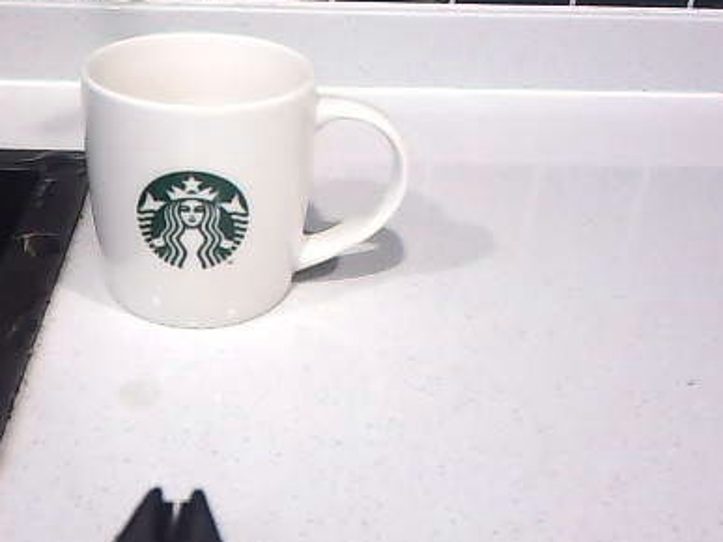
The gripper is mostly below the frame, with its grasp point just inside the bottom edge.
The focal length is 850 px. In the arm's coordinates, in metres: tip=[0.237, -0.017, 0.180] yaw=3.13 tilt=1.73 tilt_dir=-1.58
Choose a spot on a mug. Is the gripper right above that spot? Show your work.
Mug: at (202, 180)
Going straight down, the gripper lands: below the picture
Offset right in the picture: about -0.015 m
Offset up in the picture: about 0.193 m
Picture right, in the arm's axes = (cos(yaw), sin(yaw)) = (cos(3.13), sin(3.13)) = (-1.000, 0.012)
Picture up, in the arm's axes = (-sin(yaw), cos(yaw)) = (-0.012, -1.000)
Move = offset right * picture right + offset up * picture up = -0.015 * (-1.000, 0.012) + 0.193 * (-0.012, -1.000) = (0.013, -0.193) m
New position = tip + move = (0.237, -0.017) + (0.013, -0.193) = (0.250, -0.210) m
Distance to move = sqrt(0.013^2 + (-0.193)^2) = 0.193 m
Lined up (within 0.02 m)? 0.193 >= 0.02, so no
